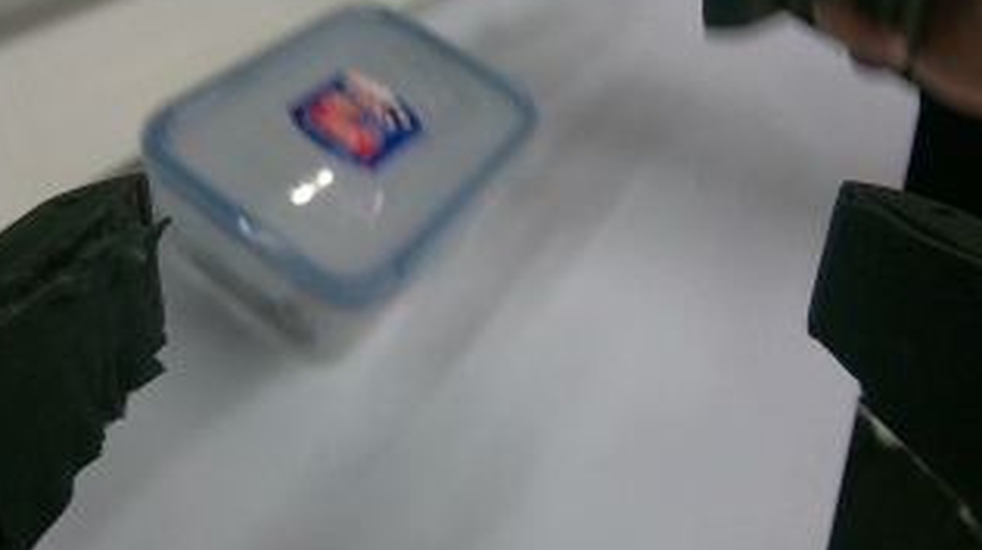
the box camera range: 0.21 meters.
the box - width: 0.12 meters.
